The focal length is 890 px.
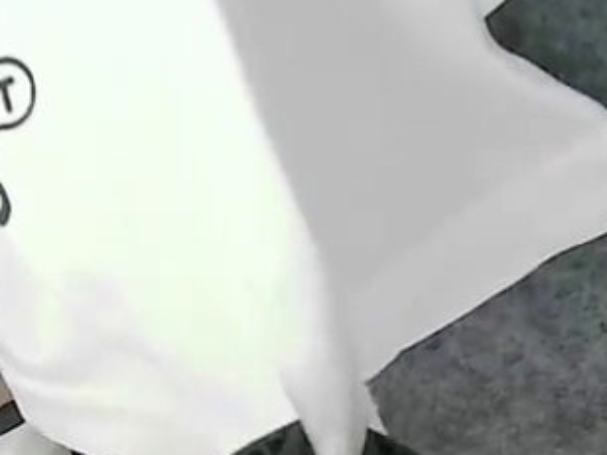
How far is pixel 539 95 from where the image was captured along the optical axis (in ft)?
0.47

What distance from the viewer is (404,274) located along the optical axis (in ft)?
0.53

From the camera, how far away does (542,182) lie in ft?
0.49

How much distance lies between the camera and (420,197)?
15.6 cm

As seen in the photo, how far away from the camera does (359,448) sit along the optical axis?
13.2 centimetres

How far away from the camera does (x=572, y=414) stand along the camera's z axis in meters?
0.20

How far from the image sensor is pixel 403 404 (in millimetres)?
205

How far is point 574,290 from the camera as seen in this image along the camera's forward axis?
0.18 meters

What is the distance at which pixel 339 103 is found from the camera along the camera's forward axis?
0.15 m

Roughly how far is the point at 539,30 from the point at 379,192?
42mm

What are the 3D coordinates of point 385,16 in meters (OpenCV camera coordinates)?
(0.013, -0.034, 0.146)

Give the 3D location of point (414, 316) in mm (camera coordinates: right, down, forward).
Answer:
(21, 17, 165)

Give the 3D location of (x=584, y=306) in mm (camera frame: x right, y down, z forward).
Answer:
(60, 17, 184)

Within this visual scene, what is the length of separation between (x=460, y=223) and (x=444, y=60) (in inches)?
1.13
